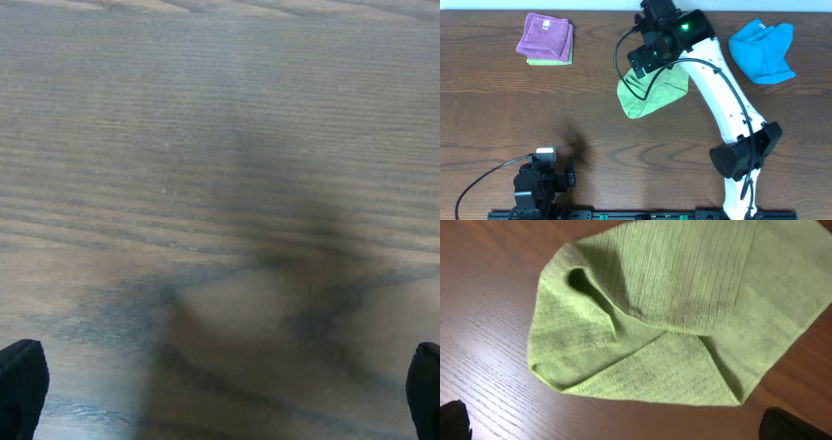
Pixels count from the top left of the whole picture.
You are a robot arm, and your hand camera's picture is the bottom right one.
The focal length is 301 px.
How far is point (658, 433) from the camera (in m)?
0.324
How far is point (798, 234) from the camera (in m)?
0.299
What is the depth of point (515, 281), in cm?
31.3
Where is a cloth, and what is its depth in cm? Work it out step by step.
Position in the image: (670, 312)
Edges: (603, 232), (764, 374)
Apparent span = √((764 − 603)² + (374 − 232)²) = 215 px
Physical span ≈ 22.3 cm
Distance from the camera = focal length × physical span ÷ apparent span = 301 × 22.3 ÷ 215 = 31.2 cm
